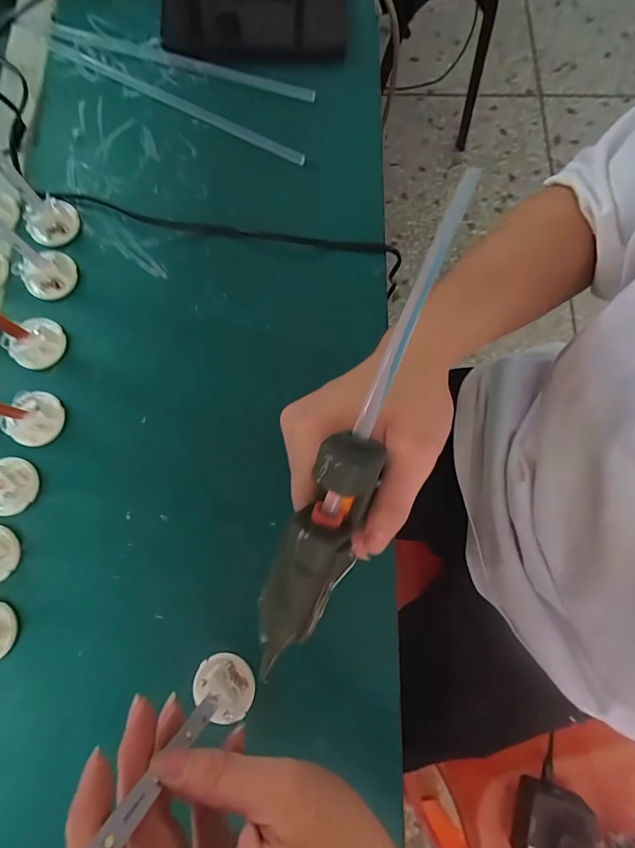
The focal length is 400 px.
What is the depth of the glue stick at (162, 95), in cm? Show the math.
Endpoints: (50, 44), (305, 161)
Physical span: about 24.0 cm
Span in pixels = sqrt((305 - 50)^2 + (161 - 44)^2) = 281 px
Depth = focal length * physical span / span in pixels = 400 * 24.0 / 281 = 34.2 cm
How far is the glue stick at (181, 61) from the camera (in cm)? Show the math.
Endpoints: (53, 27), (314, 93)
Physical span: about 23.8 cm
Span in pixels = sqrt((314 - 53)^2 + (93 - 27)^2) = 269 px
Depth = focal length * physical span / span in pixels = 400 * 23.8 / 269 = 35.4 cm
